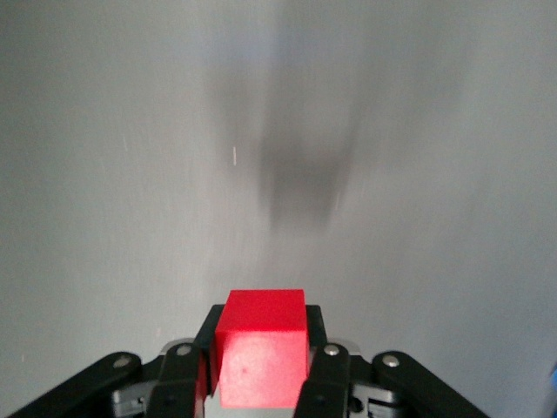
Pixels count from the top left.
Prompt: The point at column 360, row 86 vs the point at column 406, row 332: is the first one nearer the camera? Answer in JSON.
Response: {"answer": true}

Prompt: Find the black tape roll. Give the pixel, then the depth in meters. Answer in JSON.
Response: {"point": null, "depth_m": null}

